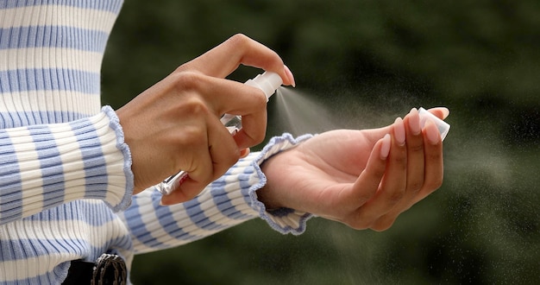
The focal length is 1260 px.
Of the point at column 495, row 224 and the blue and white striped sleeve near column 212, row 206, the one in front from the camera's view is the point at column 495, row 224.
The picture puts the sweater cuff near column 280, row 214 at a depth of 1.122 m.
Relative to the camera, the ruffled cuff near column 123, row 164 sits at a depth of 0.920 m.
